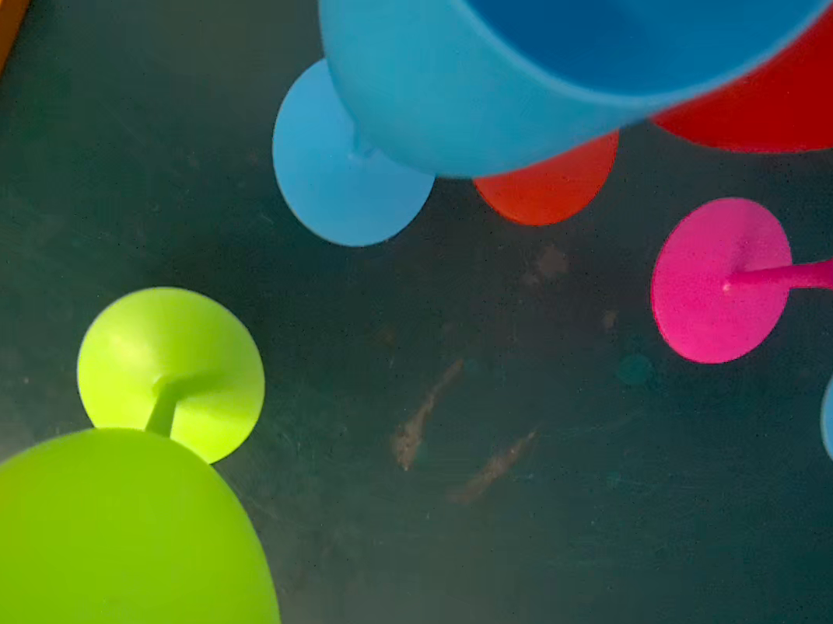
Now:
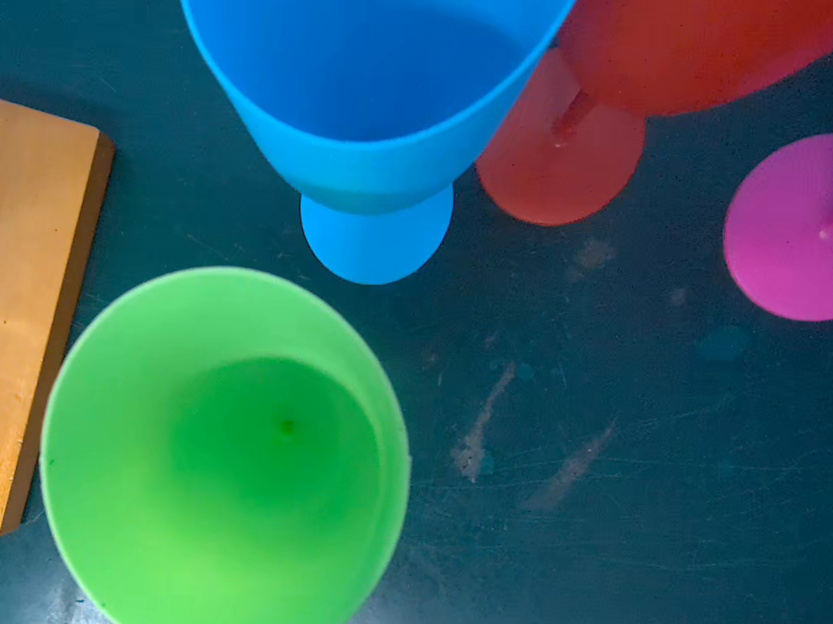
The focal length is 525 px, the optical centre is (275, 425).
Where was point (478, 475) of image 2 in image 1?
[412, 464]
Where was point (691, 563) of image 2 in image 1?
[571, 561]
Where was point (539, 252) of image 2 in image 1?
[505, 248]
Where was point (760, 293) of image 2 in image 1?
[669, 330]
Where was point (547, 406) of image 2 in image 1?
[485, 404]
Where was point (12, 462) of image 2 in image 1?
out of view
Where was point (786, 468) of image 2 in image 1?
[654, 486]
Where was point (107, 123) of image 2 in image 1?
out of view
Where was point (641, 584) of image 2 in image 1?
[530, 577]
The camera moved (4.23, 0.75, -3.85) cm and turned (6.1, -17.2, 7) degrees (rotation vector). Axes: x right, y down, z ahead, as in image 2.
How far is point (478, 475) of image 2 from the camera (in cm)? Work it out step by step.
Same point in image 1: (412, 464)
Lens distortion: small
With the camera's turn undone = (412, 464) rotated by (-6.1, 17.2, -7) degrees = (612, 500)
Parallax in x = 612 - 478 = 134 px
Pixels from centre = 612 - 275 = 337 px
Depth = (focal length * move right - pixels from centre * move ahead) / parallax = (525 * 4.23 - 337 * (-3.85)) / 134 = (2220.75 - (-1297.45)) / 134 = 3518.2 / 134 = 26.3 cm
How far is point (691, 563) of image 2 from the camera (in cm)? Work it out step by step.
Same point in image 1: (571, 561)
Lens distortion: small, but non-square pixels can throw off triangulation
Estimated depth ≈ 24.9 cm
